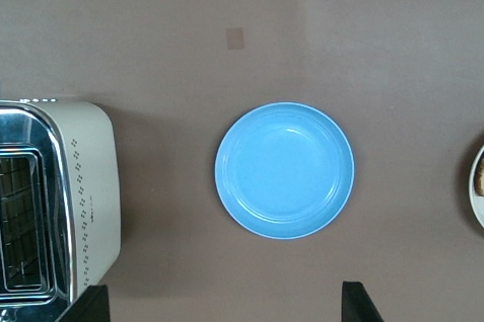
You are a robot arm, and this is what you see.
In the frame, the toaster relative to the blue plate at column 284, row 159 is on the left.
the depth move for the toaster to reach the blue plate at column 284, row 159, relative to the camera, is farther
